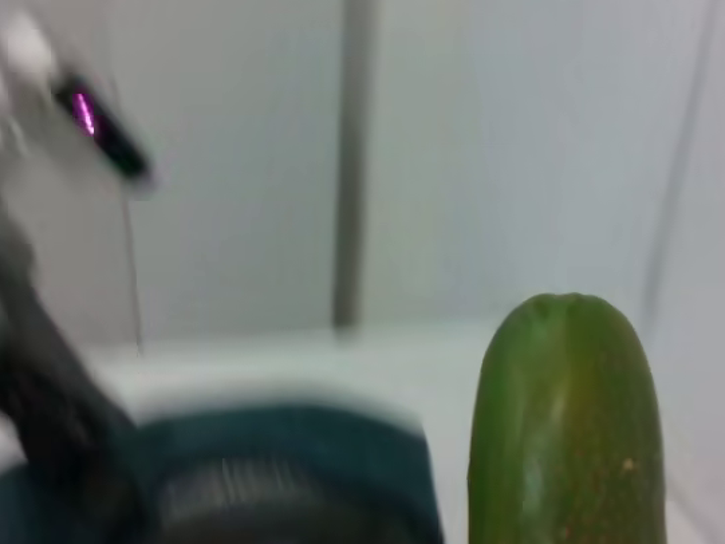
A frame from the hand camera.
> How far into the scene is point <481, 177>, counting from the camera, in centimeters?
82.1cm
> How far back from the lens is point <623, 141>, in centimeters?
58.3cm
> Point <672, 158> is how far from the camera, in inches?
21.1in
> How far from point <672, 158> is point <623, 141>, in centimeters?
5.4cm
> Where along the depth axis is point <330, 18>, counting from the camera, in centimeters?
106.6cm
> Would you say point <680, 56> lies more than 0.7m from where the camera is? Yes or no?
no
